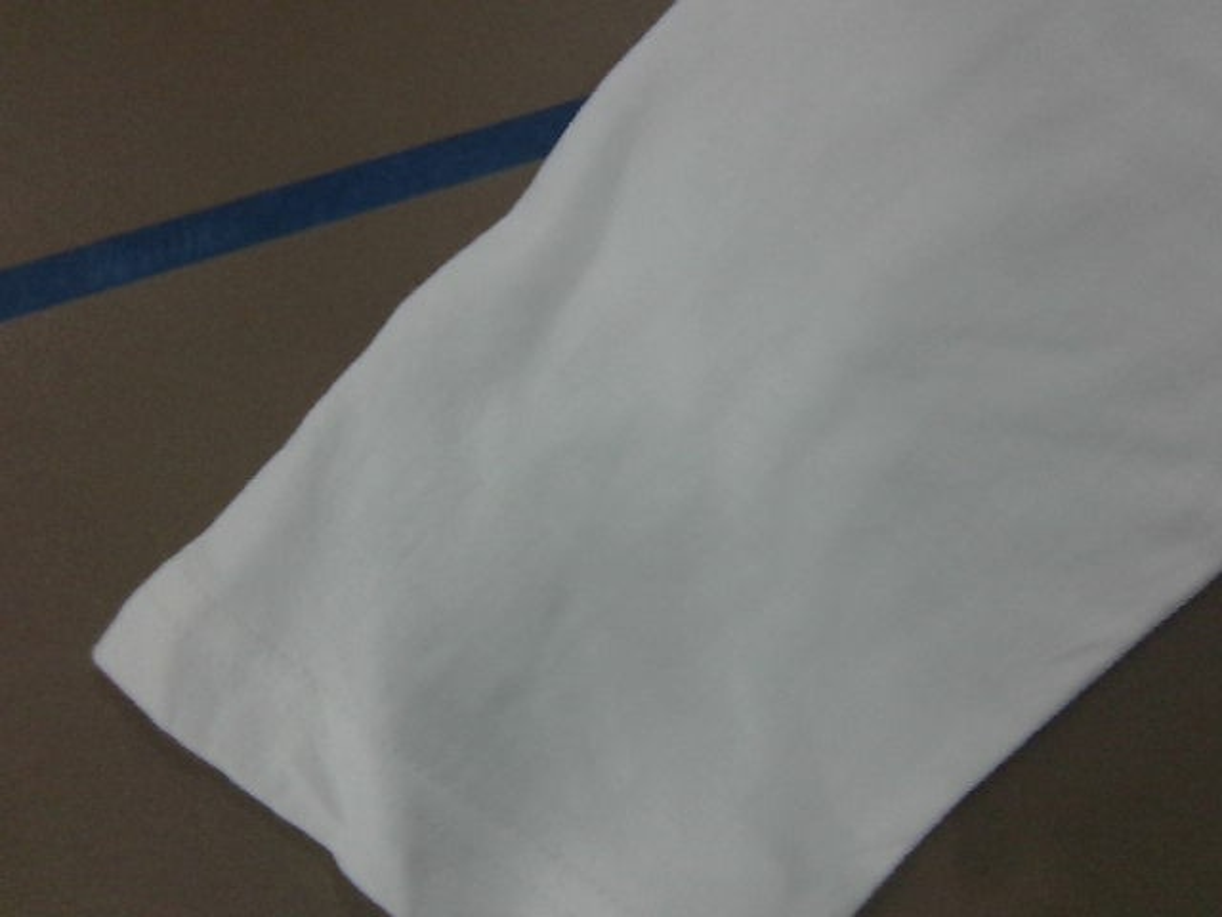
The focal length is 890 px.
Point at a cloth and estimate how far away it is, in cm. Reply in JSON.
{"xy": [711, 524], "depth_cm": 16.3}
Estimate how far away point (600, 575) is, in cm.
16.2
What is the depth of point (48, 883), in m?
0.153
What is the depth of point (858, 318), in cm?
16.9
